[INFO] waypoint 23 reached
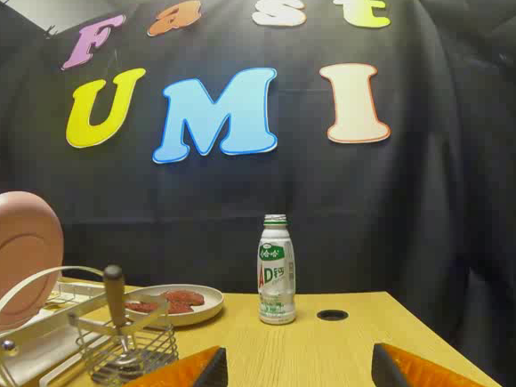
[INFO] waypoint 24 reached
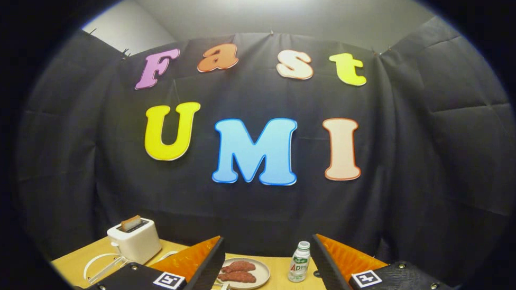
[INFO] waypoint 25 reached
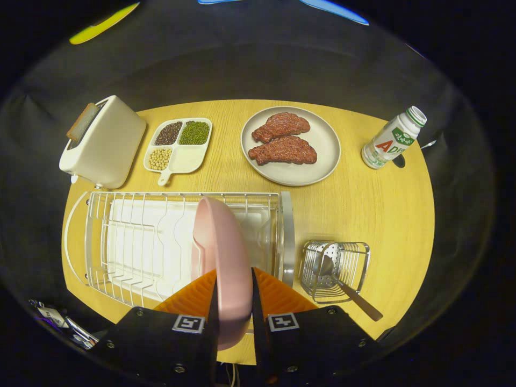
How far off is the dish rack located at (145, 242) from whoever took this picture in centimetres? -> 30.7
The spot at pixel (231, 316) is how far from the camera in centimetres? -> 7.6
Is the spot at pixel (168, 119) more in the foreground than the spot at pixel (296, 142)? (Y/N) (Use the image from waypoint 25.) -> N
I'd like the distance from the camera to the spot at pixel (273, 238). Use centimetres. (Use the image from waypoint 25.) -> 30.6
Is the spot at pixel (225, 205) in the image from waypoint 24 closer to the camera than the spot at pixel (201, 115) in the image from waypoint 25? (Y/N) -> N
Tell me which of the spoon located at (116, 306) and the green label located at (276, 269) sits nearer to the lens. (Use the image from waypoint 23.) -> spoon
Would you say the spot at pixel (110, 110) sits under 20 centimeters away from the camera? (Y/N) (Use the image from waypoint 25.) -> N
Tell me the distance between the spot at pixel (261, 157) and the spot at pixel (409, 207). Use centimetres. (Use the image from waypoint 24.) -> 70.2
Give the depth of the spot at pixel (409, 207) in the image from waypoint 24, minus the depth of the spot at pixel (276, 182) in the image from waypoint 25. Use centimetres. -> 13.7
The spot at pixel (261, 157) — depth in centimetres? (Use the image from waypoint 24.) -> 67.1
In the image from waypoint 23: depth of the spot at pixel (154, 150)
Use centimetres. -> 75.0
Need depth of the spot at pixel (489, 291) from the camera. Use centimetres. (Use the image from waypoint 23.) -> 49.0
